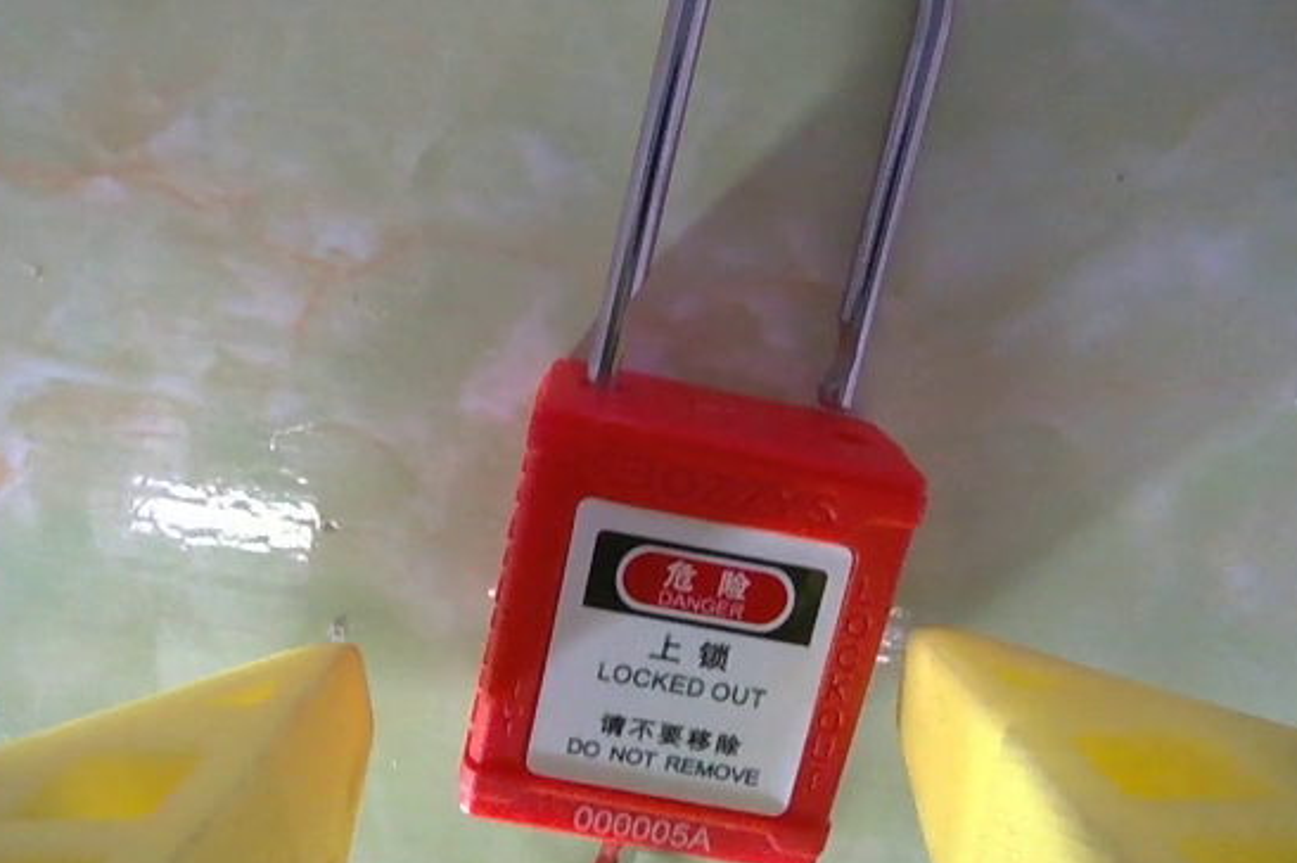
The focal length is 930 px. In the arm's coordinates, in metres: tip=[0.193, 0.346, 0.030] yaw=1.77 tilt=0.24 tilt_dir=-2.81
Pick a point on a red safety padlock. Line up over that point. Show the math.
Red safety padlock: at (688, 653)
Where the gripper would land: (635, 683)
Error right in the image ≈ 0.006 m
Error up in the image ≈ 0.004 m
Image right, in the arm's axes = (cos(yaw), sin(yaw)) = (cos(1.77), sin(1.77)) = (-0.198, 0.980)
Image up, in the arm's axes = (-sin(yaw), cos(yaw)) = (-0.980, -0.198)
Move = error right × image right + error up × image up = 0.006 × (-0.198, 0.980) + 0.004 × (-0.980, -0.198) = (-0.005, 0.005) m
Target = tip + move = (0.193, 0.346) + (-0.005, 0.005) = (0.188, 0.351) m
Distance to move = √((-0.005)² + 0.005²) = 0.007 m
Lined up to begin with (within 0.02 m)? 0.007 < 0.02, so yes
